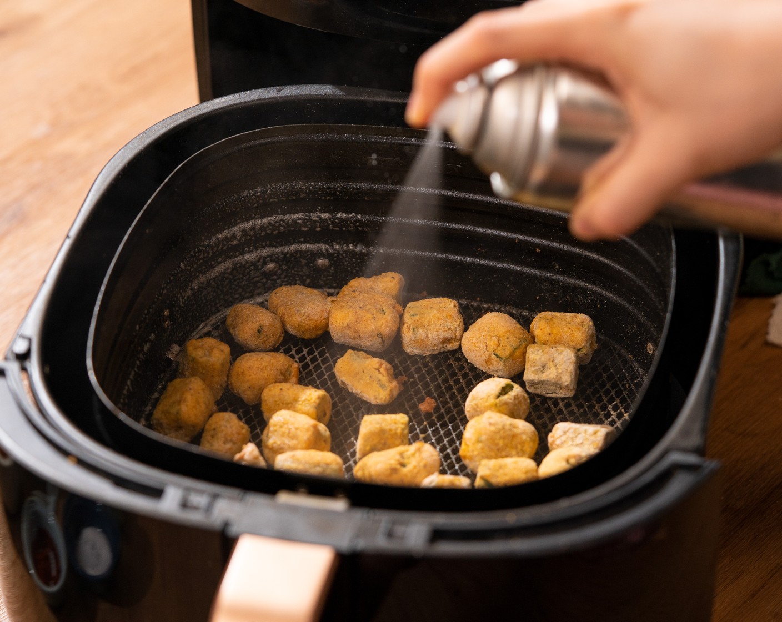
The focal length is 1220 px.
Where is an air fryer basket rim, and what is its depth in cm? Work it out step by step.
Pixel: (219, 148)
Opposite edges: (101, 289), (674, 270)
Size in the image = √((674 - 101)² + (289 - 270)²) = 573 px
Actual size ≈ 20.2 cm
Distance from the camera = focal length · actual size / size in the image = 1220 · 20.2 / 573 = 43.0 cm
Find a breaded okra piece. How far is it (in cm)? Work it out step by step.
Pixel: (399, 465)
Opposite edges: (352, 472), (440, 459)
Size in the image = √((440 - 352)² + (472 - 459)²) = 89 px
Actual size ≈ 2.9 cm
Distance from the camera = focal length · actual size / size in the image = 1220 · 2.9 / 89 = 39.8 cm
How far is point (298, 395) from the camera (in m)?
0.434
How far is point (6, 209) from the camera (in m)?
0.580
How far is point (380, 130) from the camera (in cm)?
44.5
